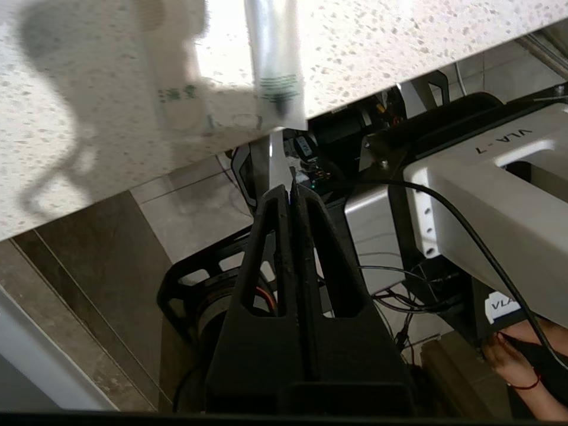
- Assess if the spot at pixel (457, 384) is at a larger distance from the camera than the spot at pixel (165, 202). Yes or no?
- yes
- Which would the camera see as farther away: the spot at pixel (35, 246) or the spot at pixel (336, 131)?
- the spot at pixel (336, 131)
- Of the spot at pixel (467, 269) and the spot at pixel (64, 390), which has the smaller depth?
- the spot at pixel (467, 269)
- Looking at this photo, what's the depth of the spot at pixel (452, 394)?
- 58.9in
